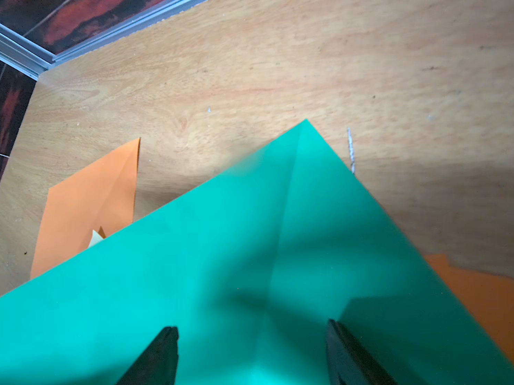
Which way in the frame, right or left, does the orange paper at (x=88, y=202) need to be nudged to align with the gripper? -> Right.
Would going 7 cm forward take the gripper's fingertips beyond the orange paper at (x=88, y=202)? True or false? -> False.
